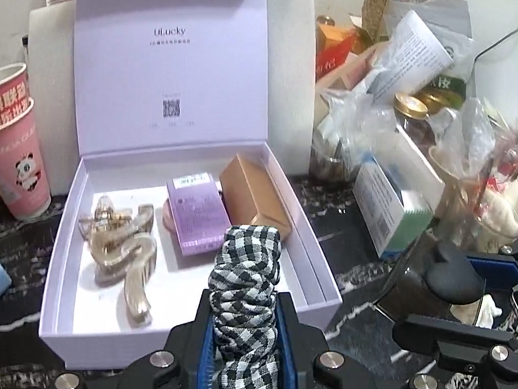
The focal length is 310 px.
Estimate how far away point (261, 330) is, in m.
0.10
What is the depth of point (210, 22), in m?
0.30
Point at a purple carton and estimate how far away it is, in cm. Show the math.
Location: (197, 209)
Opposite edges: (173, 219), (224, 207)
Size in the image = sqrt((224 - 173)^2 + (219 - 207)^2) = 52 px
Actual size: about 5.1 cm
Depth = focal length * actual size / size in the image = 310 * 5.1 / 52 = 30.4 cm
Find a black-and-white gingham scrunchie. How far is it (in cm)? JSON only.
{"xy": [243, 280], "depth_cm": 10.4}
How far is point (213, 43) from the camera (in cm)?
31.1
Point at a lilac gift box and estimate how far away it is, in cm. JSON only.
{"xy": [169, 18], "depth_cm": 29.0}
